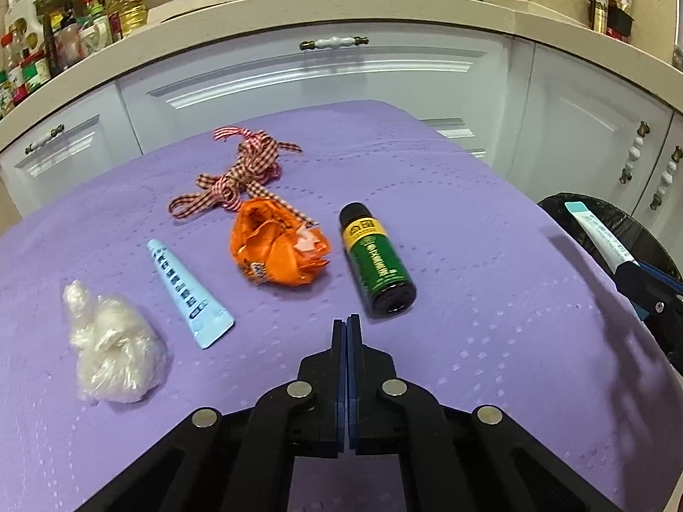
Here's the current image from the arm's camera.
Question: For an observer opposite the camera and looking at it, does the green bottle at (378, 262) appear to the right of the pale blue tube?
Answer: no

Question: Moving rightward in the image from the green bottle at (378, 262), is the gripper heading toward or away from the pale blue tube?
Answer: away from

